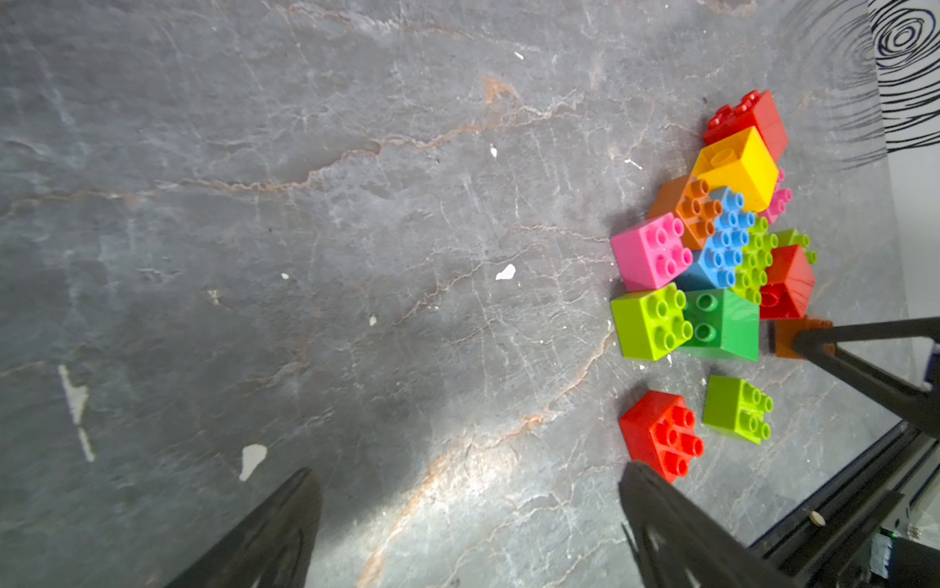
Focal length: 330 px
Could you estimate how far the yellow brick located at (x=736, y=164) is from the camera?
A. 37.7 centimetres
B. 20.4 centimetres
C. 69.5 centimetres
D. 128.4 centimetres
B
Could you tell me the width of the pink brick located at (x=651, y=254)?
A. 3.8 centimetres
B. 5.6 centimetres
A
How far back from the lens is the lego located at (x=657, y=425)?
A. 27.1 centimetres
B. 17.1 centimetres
B
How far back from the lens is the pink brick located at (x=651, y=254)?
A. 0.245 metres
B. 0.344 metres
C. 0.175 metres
C
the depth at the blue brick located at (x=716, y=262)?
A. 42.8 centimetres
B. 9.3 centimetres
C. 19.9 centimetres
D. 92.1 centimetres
C
